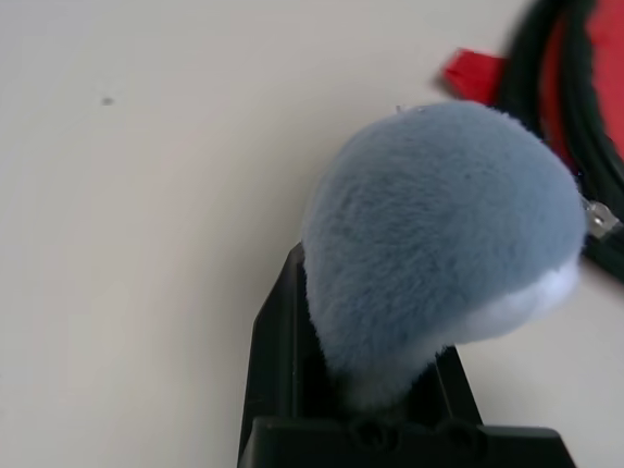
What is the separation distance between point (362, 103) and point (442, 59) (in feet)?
0.13

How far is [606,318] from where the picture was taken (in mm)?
168

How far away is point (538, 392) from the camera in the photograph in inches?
6.51

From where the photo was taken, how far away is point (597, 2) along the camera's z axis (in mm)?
175

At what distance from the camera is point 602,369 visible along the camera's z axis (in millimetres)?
164

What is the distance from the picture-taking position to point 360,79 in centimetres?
18.8

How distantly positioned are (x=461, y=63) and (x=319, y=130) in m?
0.07

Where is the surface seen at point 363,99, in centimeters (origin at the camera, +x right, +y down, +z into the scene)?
(2.2, -5.8, 18.6)

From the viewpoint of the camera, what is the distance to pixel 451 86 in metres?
0.18

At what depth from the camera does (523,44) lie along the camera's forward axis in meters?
0.18

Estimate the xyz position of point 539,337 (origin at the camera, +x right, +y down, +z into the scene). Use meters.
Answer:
(0.089, 0.041, 0.170)

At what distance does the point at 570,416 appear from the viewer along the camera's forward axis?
0.532 ft

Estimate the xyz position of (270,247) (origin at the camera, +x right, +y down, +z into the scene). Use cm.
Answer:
(-1.8, 0.6, 18.0)

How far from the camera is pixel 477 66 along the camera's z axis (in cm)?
18.3
